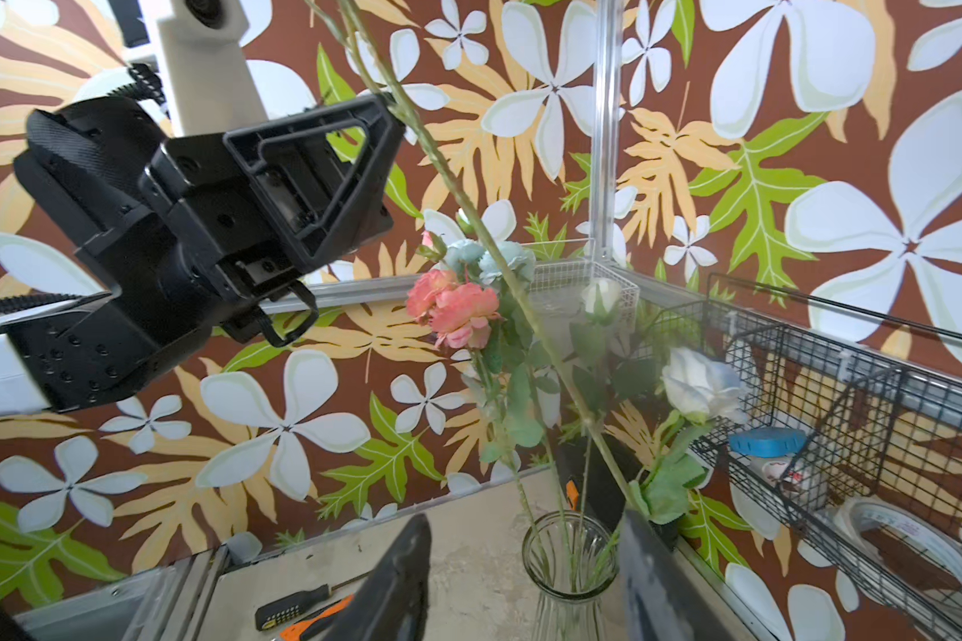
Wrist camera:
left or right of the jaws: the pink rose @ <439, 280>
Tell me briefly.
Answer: Hmm, left.
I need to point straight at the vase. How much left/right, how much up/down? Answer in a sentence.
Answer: Go 4.5 centimeters to the right and 30.5 centimeters down.
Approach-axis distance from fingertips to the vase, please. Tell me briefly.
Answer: 18.2 centimeters more.
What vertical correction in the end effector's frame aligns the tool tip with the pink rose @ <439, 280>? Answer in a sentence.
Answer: For the arm to point straight at the pink rose @ <439, 280>, its up/down shift in the end effector's frame is 6.8 centimeters down.
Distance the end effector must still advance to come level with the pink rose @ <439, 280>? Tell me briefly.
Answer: 32.6 centimeters ahead.
